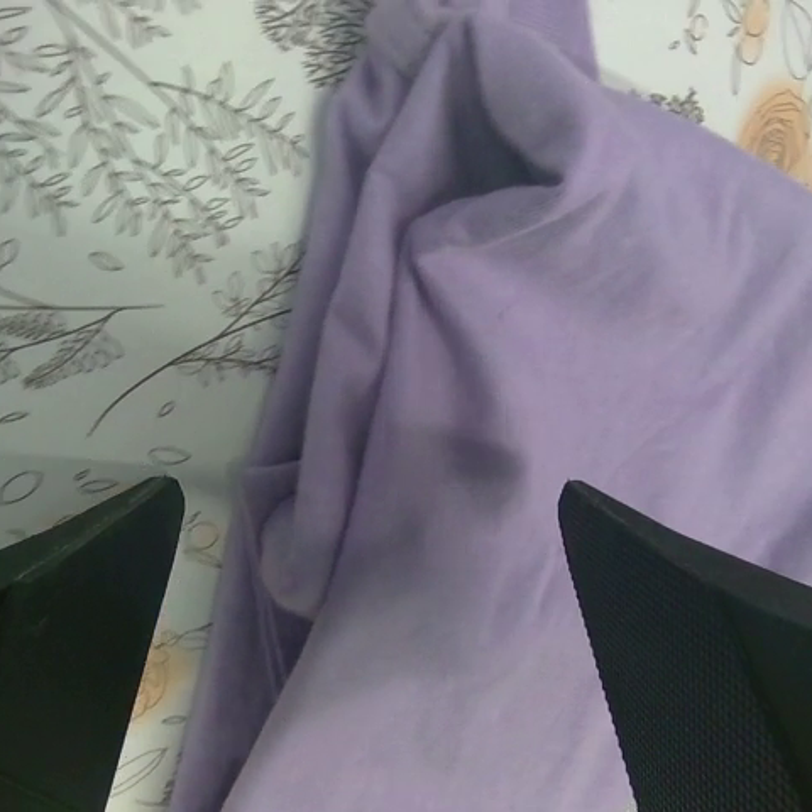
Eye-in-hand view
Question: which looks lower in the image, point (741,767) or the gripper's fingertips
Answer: point (741,767)

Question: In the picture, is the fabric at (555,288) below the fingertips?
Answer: no

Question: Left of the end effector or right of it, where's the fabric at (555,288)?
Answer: right

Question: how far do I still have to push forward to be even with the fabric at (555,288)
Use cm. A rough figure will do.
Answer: 4

